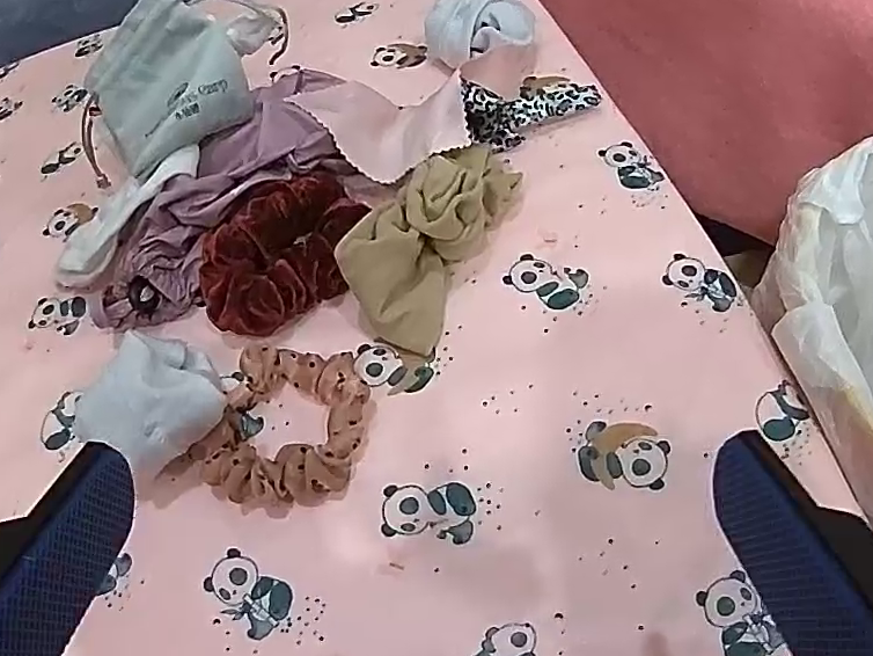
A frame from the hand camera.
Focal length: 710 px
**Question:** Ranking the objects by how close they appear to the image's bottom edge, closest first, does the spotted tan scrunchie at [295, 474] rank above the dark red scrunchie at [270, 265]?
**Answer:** yes

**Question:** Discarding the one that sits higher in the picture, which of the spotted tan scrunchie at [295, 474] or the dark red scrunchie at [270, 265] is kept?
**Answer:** the spotted tan scrunchie

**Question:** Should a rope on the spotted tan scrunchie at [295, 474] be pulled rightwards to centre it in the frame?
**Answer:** yes

